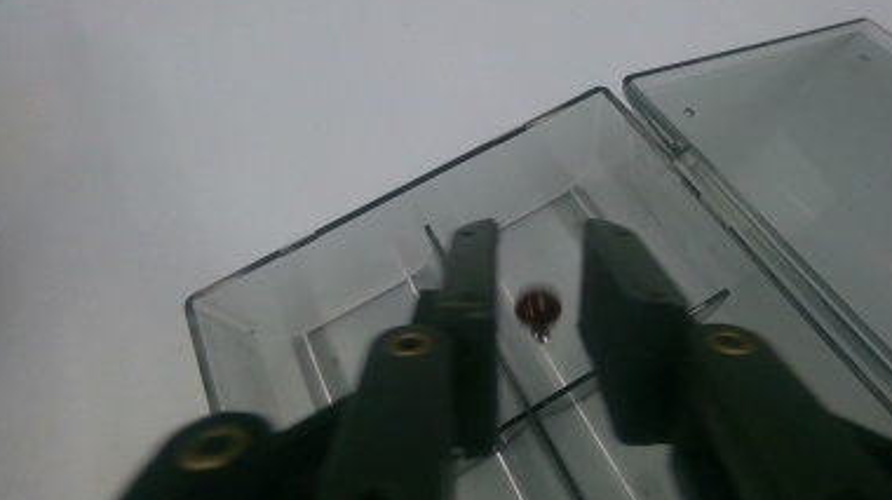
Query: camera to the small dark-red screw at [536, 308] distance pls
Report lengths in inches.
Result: 6
